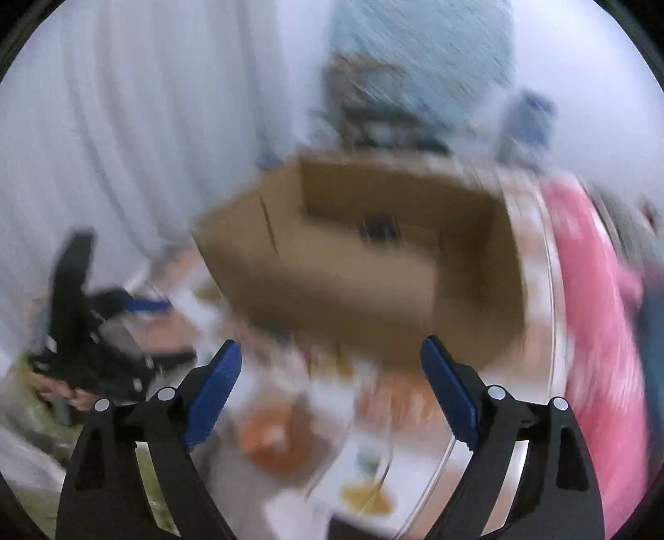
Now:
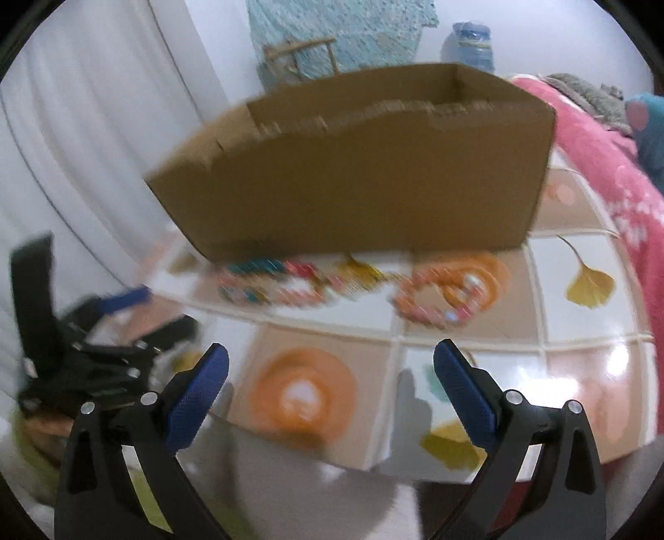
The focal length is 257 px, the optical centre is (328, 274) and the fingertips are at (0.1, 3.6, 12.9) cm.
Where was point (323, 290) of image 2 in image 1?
[311, 370]
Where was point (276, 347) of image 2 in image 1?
[267, 402]
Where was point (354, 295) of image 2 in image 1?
[331, 383]
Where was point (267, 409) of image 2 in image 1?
[251, 437]
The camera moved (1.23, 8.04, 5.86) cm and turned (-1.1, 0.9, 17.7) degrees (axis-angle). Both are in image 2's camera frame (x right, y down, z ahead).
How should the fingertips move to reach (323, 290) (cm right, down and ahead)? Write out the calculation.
Same point in image 1: (311, 370)
Lens distortion: too large to triangulate
Estimated depth ≈ 18.1 cm
Right of the camera = (x - centre x) · depth / focal length = (323 - 328) · 18.1 / 257 = -0.4 cm
Down from the camera = (y - centre y) · depth / focal length = (290 - 274) · 18.1 / 257 = 1.1 cm
From the fingertips = (right, down, depth) - fingertips = (-0.4, 1.1, 18.1) - (0.1, 3.6, 12.9) = (-0.5, -2.5, 5.2) cm
If I closed now, would that point be between the fingertips? no
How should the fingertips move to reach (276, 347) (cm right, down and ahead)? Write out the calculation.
Same point in image 1: (267, 402)
Lens distortion: too large to triangulate
Estimated depth ≈ 16.2 cm
Right of the camera ≈ -3.4 cm
Down from the camera ≈ 4.8 cm
From the fingertips = (right, down, depth) - fingertips = (-3.4, 4.8, 16.2) - (0.1, 3.6, 12.9) = (-3.5, 1.2, 3.3) cm
If I closed now, would that point be between the fingertips? no
